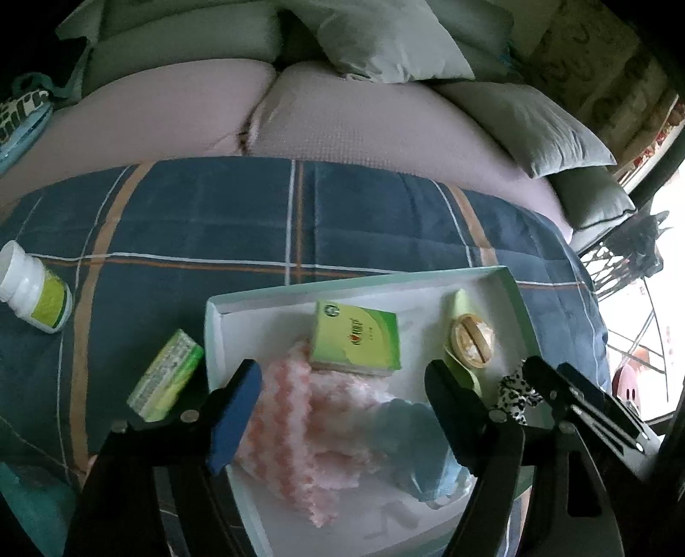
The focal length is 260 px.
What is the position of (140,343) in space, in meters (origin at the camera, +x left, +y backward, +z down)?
(0.161, -0.163, 0.039)

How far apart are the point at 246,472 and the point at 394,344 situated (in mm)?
141

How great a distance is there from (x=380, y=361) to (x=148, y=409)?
15.5 centimetres

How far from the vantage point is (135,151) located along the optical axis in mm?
259

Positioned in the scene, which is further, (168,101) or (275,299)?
(168,101)

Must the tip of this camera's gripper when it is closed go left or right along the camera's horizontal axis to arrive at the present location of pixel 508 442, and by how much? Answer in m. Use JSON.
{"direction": "right", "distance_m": 0.048}

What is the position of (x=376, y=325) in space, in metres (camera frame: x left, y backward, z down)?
(-0.026, -0.186, 0.022)

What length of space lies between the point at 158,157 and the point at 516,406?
504 mm

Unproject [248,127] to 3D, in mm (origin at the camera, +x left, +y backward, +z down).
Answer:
(153, -352, -276)

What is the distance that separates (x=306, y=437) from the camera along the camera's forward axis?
0.454 ft

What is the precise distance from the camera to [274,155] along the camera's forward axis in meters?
0.317

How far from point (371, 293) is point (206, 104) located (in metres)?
0.449

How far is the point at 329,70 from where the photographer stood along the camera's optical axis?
456mm

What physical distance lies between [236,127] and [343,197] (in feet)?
0.828

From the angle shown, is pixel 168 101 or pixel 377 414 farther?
pixel 168 101

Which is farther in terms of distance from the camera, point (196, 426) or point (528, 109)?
point (528, 109)

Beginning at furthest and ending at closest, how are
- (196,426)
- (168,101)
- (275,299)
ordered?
(168,101) > (275,299) > (196,426)

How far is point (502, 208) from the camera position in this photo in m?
0.341

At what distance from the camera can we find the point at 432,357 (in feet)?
0.696

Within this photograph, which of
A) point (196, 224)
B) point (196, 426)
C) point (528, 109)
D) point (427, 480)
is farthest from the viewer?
point (528, 109)

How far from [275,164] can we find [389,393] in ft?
0.874

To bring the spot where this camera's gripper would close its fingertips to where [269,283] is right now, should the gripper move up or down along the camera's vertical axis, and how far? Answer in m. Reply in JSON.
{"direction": "up", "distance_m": 0.044}

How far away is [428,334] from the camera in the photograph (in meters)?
0.221

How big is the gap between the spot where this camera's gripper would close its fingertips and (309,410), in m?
0.044

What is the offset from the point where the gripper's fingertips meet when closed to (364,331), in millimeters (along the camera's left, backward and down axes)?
(-17, -50, -9)

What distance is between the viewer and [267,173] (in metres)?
0.263

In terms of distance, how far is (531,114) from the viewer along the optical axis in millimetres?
373
